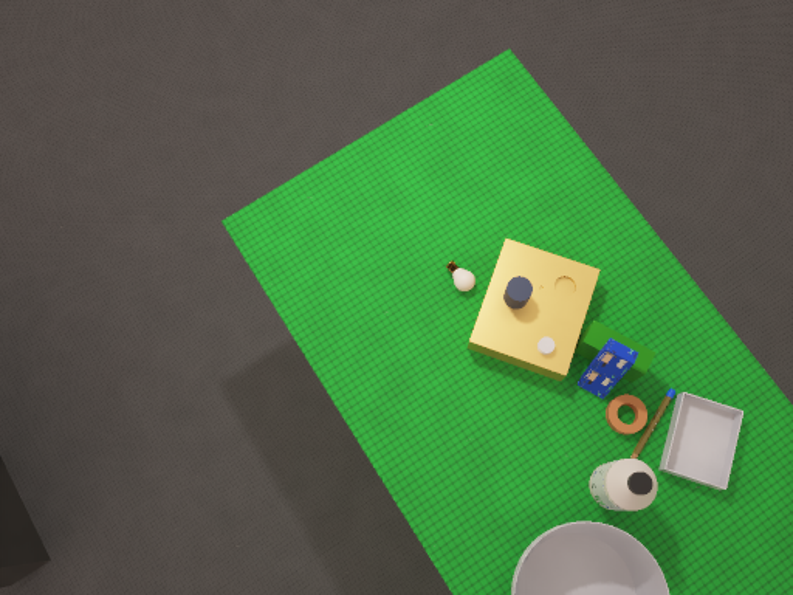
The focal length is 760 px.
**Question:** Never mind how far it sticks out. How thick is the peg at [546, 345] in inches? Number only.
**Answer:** 1.0

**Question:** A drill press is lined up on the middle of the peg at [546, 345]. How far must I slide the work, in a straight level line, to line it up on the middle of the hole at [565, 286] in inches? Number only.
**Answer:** 4.0

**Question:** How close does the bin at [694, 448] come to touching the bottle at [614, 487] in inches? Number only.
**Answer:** 1.6

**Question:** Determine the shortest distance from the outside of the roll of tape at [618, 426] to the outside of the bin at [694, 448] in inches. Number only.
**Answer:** 1.6

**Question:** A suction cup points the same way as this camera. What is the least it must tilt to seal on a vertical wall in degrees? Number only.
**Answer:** 75

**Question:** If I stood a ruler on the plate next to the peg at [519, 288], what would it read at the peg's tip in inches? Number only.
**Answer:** 1.9

